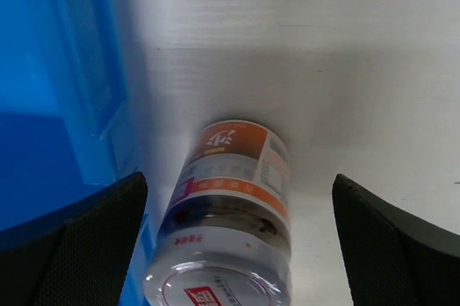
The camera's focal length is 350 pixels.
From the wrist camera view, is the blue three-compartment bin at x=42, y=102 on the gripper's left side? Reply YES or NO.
YES.
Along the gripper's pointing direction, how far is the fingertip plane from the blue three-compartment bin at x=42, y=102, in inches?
2.4
